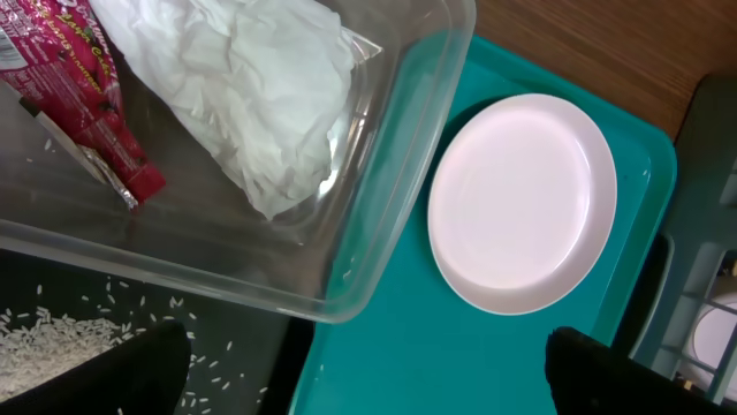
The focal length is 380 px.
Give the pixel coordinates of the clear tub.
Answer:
[392,173]

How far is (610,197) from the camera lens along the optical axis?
0.344 meters

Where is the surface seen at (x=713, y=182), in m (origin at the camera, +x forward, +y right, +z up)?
(0.338, 0.314, 0.024)

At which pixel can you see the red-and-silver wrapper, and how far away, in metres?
[85,104], 0.201 metres

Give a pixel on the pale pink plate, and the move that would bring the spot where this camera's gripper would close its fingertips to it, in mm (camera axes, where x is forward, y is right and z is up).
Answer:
(524, 202), offset (238, 139, 39)

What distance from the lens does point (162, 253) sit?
25.7 centimetres

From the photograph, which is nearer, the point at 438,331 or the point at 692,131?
the point at 438,331

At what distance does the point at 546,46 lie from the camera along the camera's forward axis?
0.320m

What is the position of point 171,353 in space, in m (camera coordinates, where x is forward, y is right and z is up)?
(0.087, -0.047, -0.034)

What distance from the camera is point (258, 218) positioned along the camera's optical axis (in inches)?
10.65

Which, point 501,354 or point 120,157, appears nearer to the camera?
point 120,157

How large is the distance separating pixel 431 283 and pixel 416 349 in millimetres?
62

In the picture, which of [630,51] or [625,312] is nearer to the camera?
[630,51]

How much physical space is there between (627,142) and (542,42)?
5.20 inches

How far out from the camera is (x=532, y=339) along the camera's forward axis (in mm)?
363

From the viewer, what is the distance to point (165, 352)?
84 millimetres

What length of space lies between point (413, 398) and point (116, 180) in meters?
0.290

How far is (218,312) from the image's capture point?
0.276 m

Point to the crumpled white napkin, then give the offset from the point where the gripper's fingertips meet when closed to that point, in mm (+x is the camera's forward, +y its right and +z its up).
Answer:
[241, 93], offset (122, -74, 101)

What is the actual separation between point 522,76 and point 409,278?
7.55 inches

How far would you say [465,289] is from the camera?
0.324m
